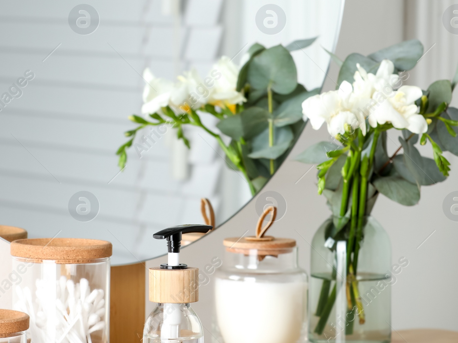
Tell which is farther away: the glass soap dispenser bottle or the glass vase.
the glass vase

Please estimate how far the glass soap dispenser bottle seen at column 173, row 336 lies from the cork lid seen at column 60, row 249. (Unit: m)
0.17 m

